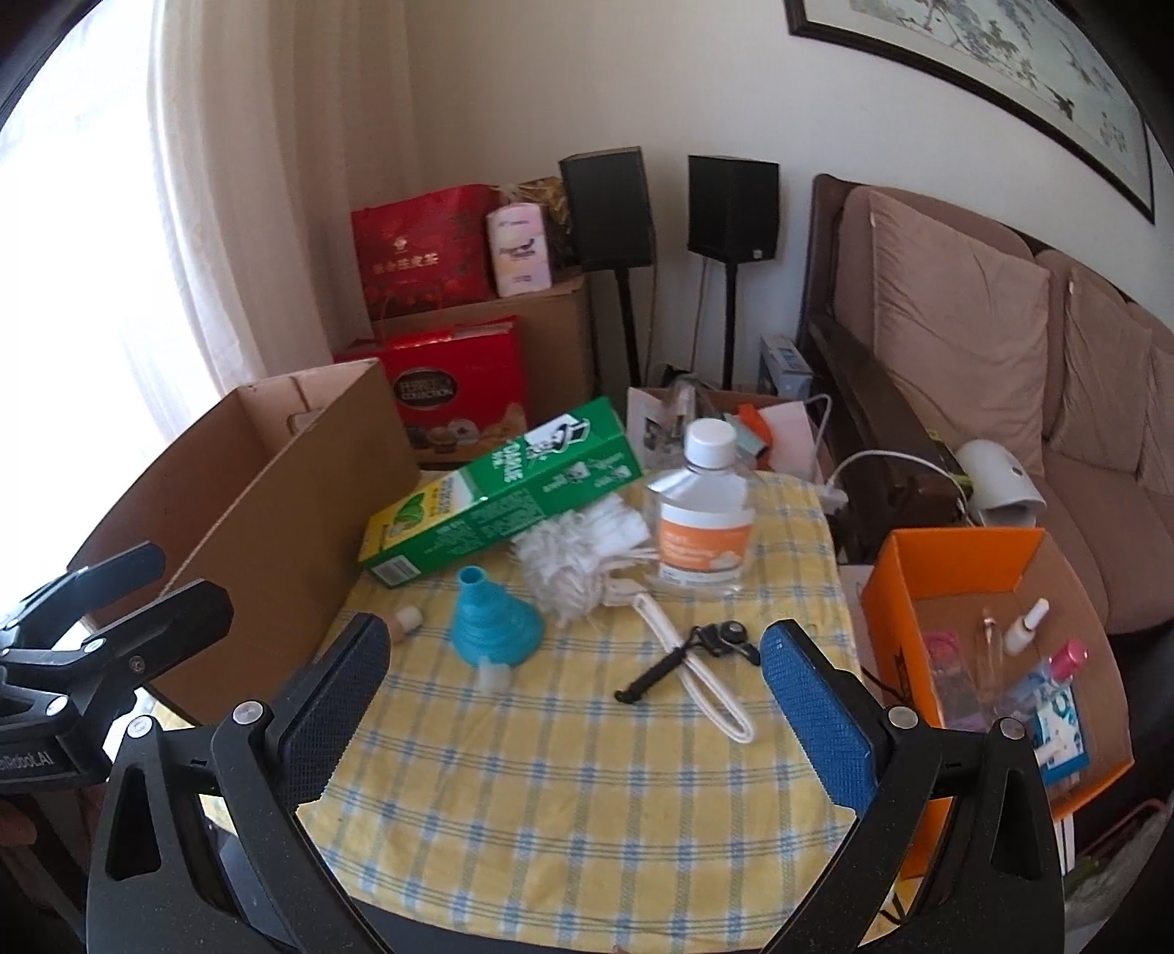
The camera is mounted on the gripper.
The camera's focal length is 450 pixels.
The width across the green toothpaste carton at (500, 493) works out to 7 centimeters.
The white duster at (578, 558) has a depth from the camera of 30 centimeters.
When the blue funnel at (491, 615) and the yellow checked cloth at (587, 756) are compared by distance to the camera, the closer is the yellow checked cloth.
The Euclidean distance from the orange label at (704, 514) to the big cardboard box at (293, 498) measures 29 centimeters.
